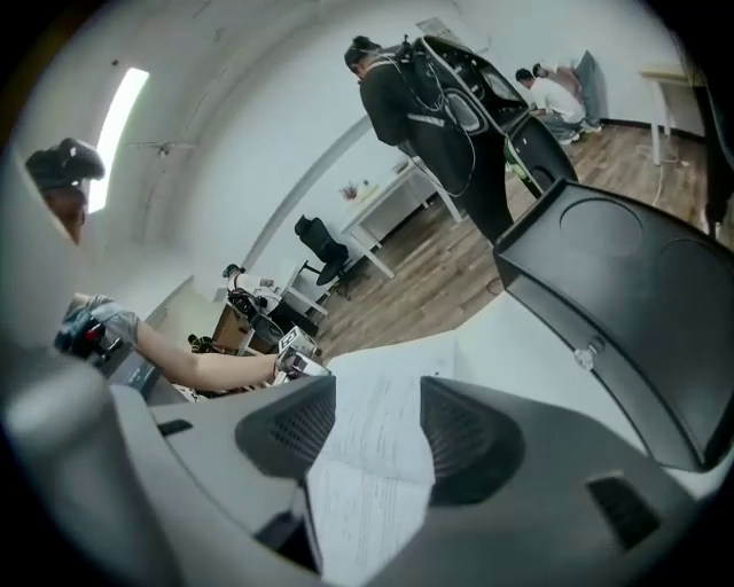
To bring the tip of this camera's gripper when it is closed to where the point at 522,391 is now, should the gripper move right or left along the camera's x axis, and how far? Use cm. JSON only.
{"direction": "right", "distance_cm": 15.2}

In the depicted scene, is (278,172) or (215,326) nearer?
(278,172)

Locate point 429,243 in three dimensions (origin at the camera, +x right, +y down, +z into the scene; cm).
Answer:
(57.5, -51.3, 172.3)

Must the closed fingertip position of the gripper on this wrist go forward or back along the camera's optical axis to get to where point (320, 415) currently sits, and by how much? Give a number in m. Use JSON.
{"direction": "back", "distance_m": 0.027}

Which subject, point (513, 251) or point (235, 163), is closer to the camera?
point (513, 251)

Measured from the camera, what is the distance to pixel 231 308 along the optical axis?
2.725 m

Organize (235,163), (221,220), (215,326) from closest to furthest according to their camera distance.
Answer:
(235,163) < (221,220) < (215,326)

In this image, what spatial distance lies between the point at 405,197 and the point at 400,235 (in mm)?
530

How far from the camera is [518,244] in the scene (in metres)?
0.143

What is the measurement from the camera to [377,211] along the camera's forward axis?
225.6 centimetres

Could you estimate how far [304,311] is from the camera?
3.052 meters

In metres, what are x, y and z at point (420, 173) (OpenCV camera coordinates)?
(0.604, -1.569, 1.977)

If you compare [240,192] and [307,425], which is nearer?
[307,425]

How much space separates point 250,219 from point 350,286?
1702 mm

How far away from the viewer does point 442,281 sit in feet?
4.348

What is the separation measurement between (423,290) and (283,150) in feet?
7.373

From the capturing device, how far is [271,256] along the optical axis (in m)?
2.386

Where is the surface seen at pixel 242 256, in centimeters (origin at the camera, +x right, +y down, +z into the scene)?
(-200.1, -55.6, 223.2)

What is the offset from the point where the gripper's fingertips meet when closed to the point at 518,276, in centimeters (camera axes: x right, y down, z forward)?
(14.7, -6.8, 3.2)

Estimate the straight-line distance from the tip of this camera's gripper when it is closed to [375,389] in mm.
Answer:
174

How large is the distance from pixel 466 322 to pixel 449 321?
0.952 m

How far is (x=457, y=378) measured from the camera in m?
0.183

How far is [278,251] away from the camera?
236.8cm

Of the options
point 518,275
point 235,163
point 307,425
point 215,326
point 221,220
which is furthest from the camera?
point 215,326

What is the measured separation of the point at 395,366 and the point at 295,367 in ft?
0.681

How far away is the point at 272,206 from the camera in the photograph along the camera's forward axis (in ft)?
6.378

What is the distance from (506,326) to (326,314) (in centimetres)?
251.4
